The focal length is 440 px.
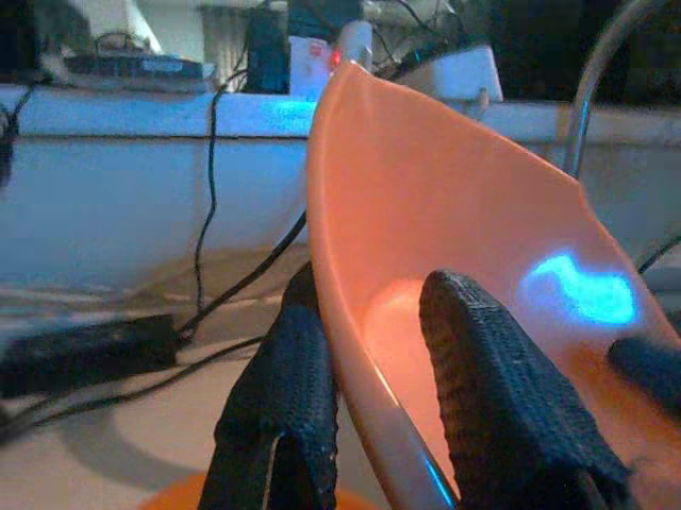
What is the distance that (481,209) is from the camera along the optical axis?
7.39 inches

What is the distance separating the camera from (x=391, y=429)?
68 mm

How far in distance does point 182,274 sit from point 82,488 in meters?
0.201

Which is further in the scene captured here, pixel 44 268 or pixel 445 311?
pixel 44 268

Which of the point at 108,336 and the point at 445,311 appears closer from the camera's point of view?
the point at 445,311

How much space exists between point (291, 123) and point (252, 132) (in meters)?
0.036

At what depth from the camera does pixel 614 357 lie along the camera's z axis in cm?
17.6

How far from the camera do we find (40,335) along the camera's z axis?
0.379 metres

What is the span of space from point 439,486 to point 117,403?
342 mm

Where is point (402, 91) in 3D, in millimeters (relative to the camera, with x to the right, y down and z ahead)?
(22, -61, 152)

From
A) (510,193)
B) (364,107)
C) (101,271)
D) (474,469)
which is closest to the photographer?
(474,469)

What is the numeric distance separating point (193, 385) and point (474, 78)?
1.220 ft

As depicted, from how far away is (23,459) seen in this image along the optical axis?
0.935 feet

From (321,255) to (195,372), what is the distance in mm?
337

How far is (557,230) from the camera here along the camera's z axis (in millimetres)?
202

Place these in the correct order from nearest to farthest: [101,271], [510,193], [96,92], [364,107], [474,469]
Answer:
[474,469], [364,107], [510,193], [96,92], [101,271]

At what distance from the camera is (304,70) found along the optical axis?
43.8 centimetres

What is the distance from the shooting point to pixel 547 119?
437 mm

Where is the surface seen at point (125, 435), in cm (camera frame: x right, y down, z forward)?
(-15.4, 12.3, 30.6)

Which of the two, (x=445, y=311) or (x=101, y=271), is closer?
(x=445, y=311)

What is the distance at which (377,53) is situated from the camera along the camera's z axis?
45.6cm

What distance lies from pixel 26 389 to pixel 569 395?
1.327ft

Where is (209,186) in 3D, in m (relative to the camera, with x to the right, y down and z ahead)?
(-0.126, -0.072, 0.407)
